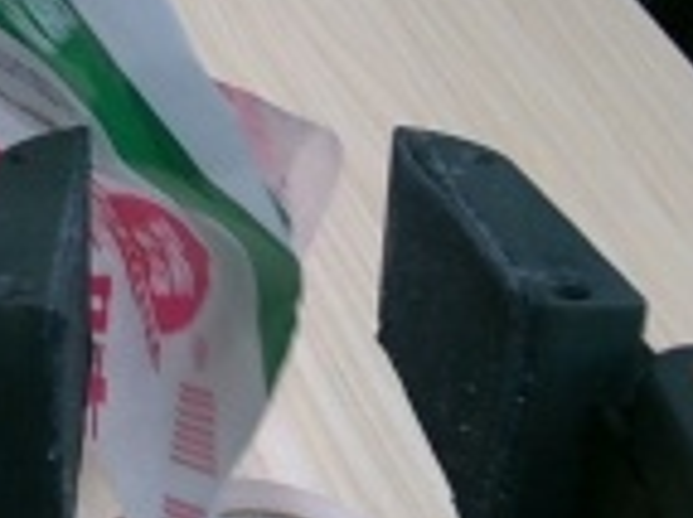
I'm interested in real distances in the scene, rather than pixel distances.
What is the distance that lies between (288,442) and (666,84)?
0.34 metres

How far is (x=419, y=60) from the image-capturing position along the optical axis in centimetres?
46.6

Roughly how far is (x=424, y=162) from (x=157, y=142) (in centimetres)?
3.9

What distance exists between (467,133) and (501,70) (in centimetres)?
6.0

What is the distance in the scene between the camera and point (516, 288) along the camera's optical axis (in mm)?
79

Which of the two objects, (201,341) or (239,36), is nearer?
(201,341)

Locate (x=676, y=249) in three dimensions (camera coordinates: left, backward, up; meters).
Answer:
(-0.134, -0.475, 0.006)

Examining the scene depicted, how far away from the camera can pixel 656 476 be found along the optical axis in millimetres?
74

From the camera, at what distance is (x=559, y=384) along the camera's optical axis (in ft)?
0.26

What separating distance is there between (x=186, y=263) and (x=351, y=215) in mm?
247

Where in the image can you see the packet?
(109, 171)

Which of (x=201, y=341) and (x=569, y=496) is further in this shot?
(x=201, y=341)

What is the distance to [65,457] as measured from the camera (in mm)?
77

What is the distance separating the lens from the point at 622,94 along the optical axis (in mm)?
536

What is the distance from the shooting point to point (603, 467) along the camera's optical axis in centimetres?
8.2

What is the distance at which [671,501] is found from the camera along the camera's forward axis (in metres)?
0.07

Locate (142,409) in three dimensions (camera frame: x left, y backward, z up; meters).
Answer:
(0.029, -0.149, -0.021)

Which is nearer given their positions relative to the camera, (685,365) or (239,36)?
(685,365)
